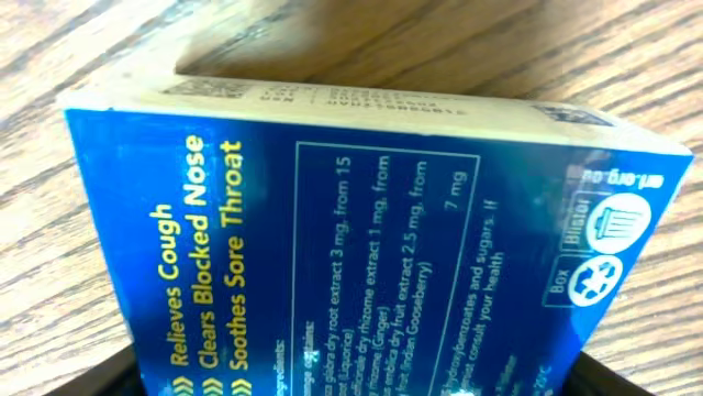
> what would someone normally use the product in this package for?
easing cold symptoms
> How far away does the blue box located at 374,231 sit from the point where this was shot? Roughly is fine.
Maybe 5 cm.
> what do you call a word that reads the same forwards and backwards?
a palindrome
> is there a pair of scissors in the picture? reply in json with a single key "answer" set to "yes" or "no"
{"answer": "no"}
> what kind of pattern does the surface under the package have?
streaky wood grain
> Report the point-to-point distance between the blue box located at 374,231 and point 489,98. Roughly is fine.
It comes to 4 cm.
